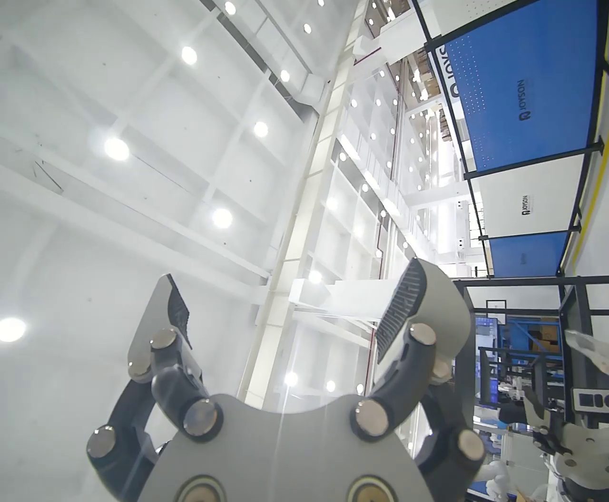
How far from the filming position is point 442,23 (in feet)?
4.630

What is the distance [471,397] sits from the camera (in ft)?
2.501

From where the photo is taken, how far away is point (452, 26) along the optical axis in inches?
55.41

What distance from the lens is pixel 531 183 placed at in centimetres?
202.6

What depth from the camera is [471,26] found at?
136.1 centimetres

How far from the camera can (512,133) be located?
176.2 centimetres
